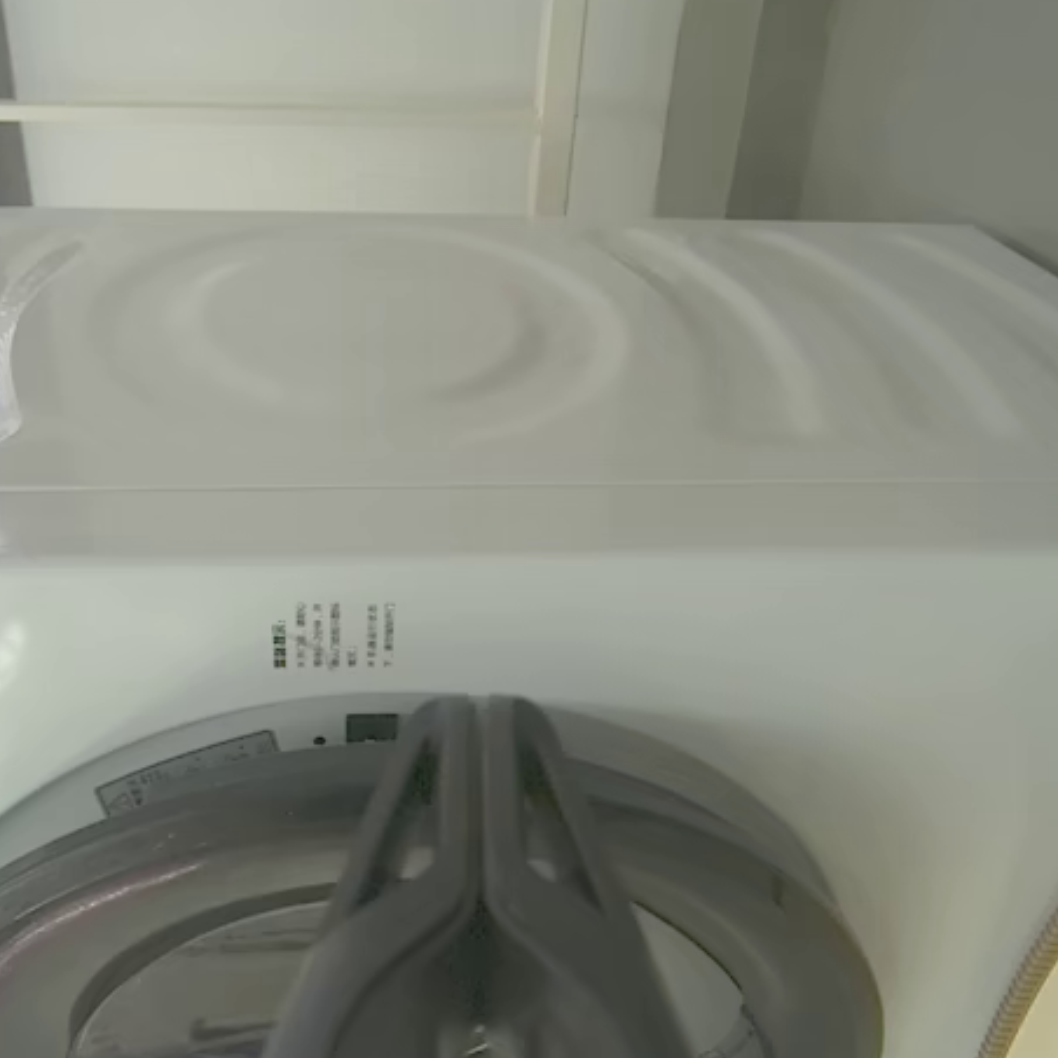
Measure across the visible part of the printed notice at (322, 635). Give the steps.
Physical size ≈ 4.8 cm
Opposite edges: (268, 635), (396, 635)
Size in the image = 396 − 268 = 128 px
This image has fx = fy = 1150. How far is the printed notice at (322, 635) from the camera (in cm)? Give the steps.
Depth = focal length × physical size ÷ size in the image = 1150 × 4.8 ÷ 128 = 43.1 cm
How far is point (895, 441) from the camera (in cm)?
52.1
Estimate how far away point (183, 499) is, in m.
0.446
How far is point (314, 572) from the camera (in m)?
0.421
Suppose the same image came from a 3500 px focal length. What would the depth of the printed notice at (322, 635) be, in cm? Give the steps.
Depth = focal length × physical size ÷ size in the image = 3500 × 4.8 ÷ 128 = 131.2 cm
